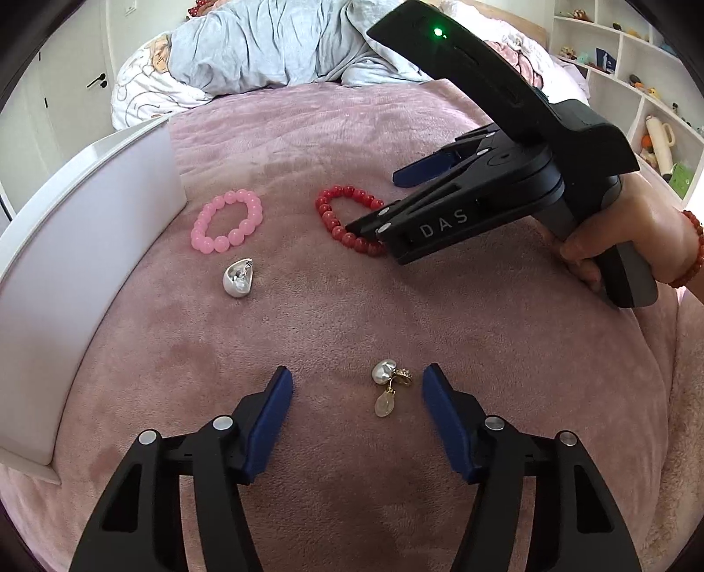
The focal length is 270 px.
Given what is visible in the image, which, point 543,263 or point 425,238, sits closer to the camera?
point 425,238

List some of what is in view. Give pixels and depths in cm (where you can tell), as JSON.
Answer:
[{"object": "pink bead bracelet", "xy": [247, 226]}, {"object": "red bracelet", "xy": [328, 211]}, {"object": "patterned pillow", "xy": [141, 88]}, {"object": "silver drop earring", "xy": [237, 276], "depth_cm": 15.0}, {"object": "white box", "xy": [88, 211]}]

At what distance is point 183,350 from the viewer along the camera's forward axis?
124mm

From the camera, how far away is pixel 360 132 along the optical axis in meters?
0.285

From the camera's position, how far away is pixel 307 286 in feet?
0.495

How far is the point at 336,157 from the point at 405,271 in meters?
0.162

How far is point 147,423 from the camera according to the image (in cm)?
9.8

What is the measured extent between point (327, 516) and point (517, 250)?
0.172m

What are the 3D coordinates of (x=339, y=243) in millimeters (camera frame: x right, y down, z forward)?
(-10, -38, 170)

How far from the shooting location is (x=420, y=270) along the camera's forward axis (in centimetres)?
15.0

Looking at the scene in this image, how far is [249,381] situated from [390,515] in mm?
86

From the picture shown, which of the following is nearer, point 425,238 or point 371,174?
point 425,238

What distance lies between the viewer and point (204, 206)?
0.203 metres

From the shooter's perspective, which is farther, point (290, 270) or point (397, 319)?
point (290, 270)

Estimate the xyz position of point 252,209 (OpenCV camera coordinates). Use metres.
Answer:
(-0.083, -0.076, 0.197)

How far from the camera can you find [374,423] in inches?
4.12

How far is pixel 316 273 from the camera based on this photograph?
15.6cm

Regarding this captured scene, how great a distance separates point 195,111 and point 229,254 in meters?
0.728
